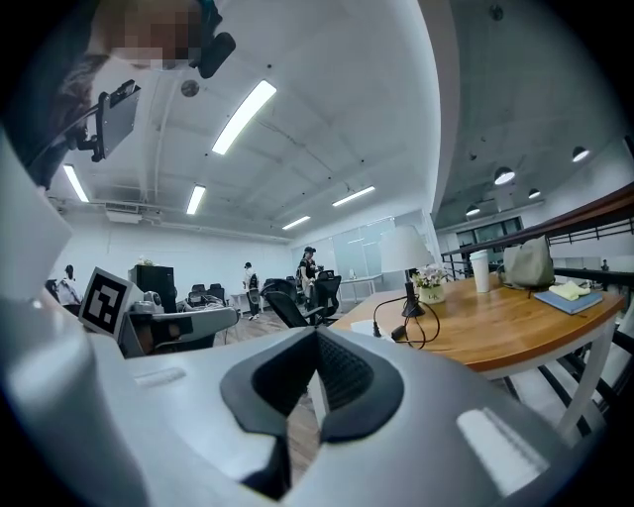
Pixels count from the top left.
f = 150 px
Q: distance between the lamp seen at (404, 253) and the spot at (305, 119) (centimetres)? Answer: Just about 303.4 cm.
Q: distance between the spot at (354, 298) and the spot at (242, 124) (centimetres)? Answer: Just about 474.4 cm.
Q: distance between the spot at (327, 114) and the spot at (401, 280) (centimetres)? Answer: Just about 440.8 cm.
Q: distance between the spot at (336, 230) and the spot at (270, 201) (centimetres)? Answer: Just about 246.7 cm.
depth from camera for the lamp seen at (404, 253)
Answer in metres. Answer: The lamp seen at (404, 253) sits about 0.495 m away.
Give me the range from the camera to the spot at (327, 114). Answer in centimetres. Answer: 213.0 cm, roughly.
